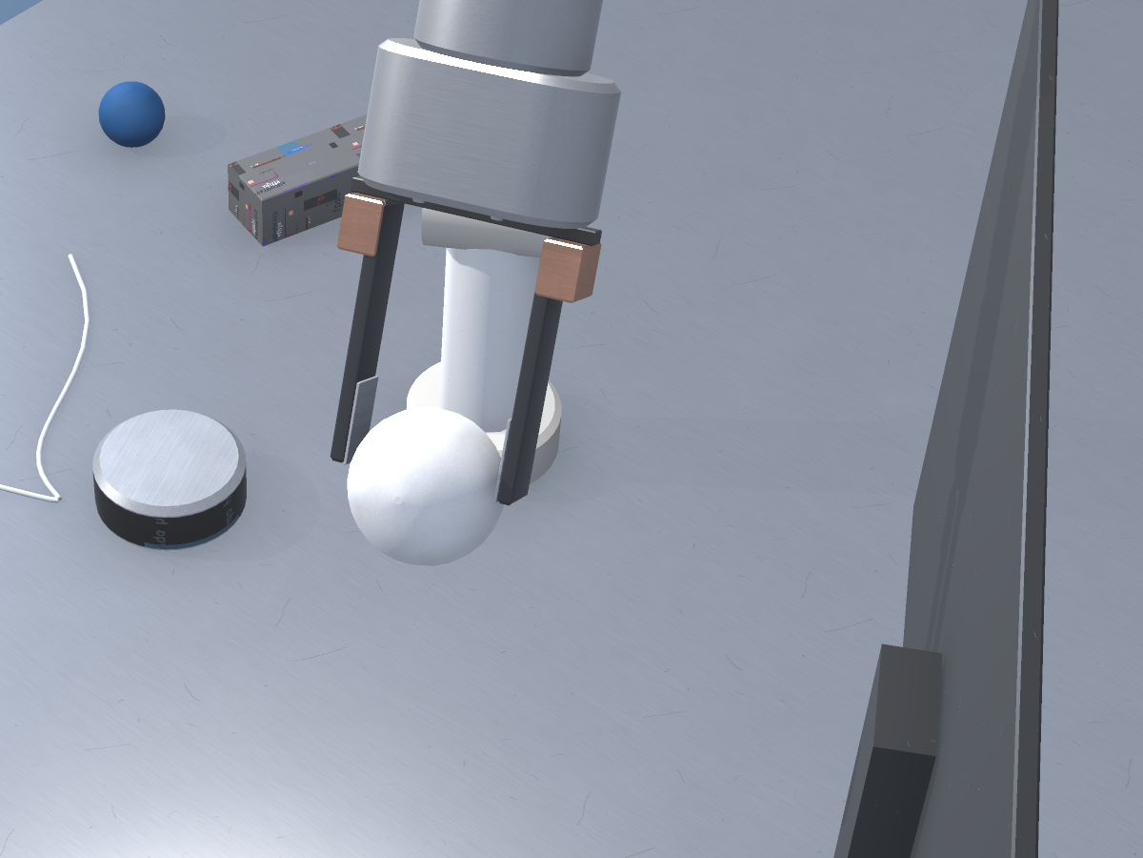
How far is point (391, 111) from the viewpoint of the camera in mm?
1066

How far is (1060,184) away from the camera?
69.87 inches

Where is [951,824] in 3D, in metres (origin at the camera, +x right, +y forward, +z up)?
(0.138, 0.968, -0.144)

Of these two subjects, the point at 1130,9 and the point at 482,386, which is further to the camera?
the point at 1130,9

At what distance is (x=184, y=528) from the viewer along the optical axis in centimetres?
146.4

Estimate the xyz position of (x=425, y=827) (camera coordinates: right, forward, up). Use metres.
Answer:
(-0.075, 1.353, -0.203)

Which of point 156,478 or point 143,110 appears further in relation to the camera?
point 143,110

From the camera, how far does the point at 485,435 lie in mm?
1111

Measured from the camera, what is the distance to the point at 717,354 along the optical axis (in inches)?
64.12

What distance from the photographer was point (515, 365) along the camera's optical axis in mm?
1486

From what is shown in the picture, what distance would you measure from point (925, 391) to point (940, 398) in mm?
300

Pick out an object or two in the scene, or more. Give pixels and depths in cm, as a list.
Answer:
- ball (425, 486): 108.2 cm

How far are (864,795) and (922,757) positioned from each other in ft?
0.11

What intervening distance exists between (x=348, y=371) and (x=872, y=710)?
0.26m

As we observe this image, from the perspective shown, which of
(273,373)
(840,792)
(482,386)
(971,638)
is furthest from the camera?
(273,373)

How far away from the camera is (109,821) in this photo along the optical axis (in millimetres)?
1342

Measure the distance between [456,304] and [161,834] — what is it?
0.33m

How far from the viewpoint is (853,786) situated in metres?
1.12
